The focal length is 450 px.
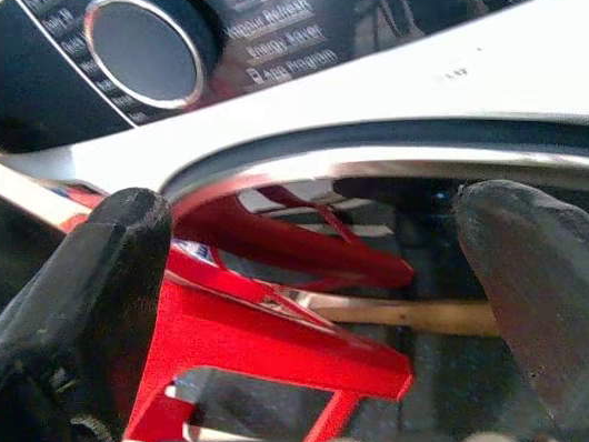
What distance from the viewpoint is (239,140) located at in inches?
8.50

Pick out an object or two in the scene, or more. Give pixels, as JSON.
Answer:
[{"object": "red stool", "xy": [266, 337]}]

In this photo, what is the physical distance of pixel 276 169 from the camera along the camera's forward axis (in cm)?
20.2

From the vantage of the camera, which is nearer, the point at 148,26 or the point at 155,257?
the point at 155,257

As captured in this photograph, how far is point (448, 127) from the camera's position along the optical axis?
16.4 centimetres

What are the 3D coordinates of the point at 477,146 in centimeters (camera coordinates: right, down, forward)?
(6.5, -2.7, 15.9)

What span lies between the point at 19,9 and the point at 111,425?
18.0 cm

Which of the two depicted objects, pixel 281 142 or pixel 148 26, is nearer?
pixel 148 26

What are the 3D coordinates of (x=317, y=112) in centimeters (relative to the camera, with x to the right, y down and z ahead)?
(0.9, -4.5, 18.5)

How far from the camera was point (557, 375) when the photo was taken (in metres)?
0.072

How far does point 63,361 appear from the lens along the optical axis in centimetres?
5.6

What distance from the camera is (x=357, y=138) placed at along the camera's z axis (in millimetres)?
177

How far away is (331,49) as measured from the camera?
6.05 inches

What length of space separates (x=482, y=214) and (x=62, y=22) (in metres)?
0.176

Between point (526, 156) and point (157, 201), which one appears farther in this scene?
point (526, 156)

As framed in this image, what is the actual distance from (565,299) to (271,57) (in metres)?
0.129

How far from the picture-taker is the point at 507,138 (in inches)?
6.17

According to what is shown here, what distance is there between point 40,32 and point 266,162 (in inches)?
4.30
